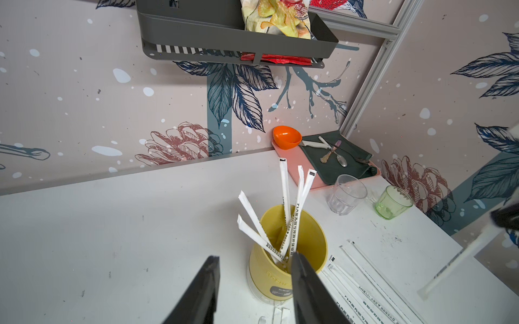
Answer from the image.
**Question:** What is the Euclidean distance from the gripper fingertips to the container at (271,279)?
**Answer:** about 0.222 m

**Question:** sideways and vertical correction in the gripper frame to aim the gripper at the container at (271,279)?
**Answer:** 0.023 m right, 0.193 m down

